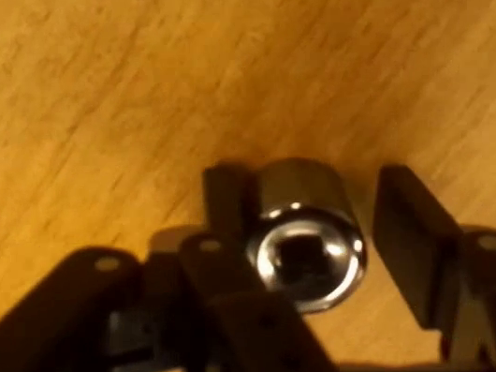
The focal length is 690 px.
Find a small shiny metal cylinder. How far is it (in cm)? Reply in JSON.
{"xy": [308, 255], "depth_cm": 15.2}
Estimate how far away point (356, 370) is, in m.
0.096
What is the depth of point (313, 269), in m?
0.153
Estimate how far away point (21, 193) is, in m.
0.175
